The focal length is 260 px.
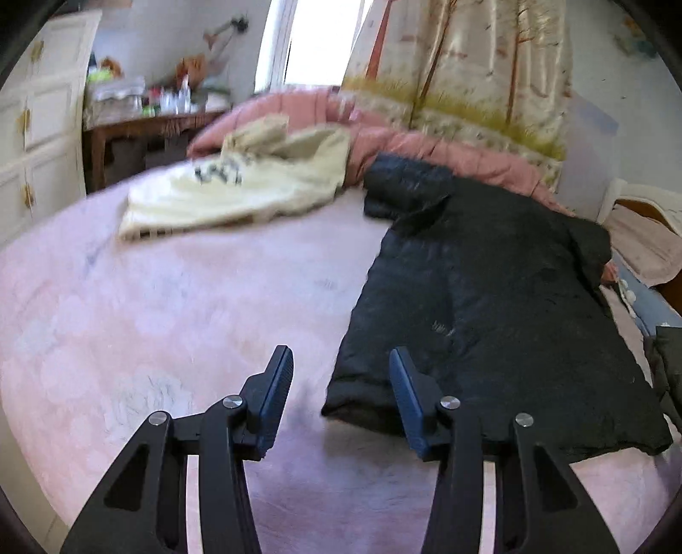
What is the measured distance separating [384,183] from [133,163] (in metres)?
1.54

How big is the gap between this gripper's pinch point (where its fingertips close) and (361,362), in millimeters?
53

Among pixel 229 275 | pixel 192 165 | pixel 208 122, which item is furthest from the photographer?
pixel 208 122

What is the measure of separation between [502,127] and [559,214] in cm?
79.4

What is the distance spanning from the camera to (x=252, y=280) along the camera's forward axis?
0.906 feet

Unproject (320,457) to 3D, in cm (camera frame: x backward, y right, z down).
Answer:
(-13.5, -1.2, 10.6)

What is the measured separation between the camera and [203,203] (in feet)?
1.21

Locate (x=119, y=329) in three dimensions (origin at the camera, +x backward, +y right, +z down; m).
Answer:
(-0.174, -0.201, 0.041)

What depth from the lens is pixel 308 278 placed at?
0.978ft

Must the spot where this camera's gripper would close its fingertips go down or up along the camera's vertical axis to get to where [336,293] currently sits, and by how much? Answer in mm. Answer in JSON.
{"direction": "up", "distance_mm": 25}

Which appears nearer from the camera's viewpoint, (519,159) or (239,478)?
(239,478)

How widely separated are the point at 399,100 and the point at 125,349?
1273 mm

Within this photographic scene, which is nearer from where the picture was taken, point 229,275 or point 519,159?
point 229,275

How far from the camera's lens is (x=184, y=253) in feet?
0.97

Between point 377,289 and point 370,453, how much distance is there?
173 mm

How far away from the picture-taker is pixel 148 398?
5.29 inches

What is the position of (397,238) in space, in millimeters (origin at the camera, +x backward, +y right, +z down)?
(-407, 92, -73)

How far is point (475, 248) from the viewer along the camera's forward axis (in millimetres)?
428

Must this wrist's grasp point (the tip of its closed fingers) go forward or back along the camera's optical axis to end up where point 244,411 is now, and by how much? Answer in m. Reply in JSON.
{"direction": "back", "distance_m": 0.059}

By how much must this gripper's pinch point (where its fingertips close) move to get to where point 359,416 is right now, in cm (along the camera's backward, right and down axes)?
(-1.6, 1.2, 4.6)

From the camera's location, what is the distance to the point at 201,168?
1.398 feet

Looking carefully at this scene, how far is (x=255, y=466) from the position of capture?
0.399 ft

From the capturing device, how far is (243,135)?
0.47m

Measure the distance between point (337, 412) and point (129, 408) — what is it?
0.481 feet

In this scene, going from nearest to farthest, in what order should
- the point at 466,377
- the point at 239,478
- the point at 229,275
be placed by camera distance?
the point at 239,478, the point at 466,377, the point at 229,275

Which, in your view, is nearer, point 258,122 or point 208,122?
point 258,122

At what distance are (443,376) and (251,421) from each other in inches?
6.55
